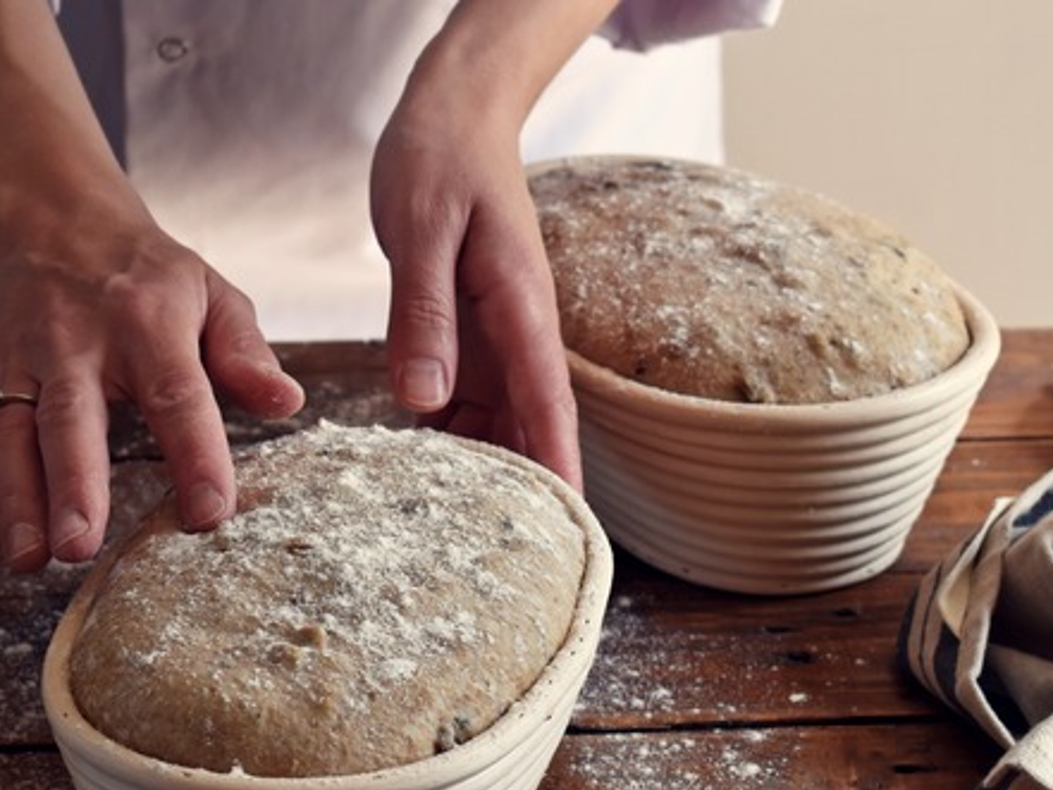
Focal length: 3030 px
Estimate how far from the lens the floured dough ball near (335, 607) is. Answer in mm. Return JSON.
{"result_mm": 901}
